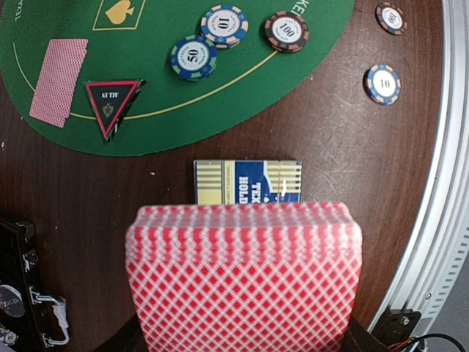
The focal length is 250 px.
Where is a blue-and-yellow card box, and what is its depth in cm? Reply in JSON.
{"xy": [223, 181], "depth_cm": 20.5}
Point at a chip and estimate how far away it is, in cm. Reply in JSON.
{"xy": [383, 84], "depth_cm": 20.1}
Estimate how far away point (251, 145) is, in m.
0.22
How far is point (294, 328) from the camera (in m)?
0.06
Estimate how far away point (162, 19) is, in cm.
19.6
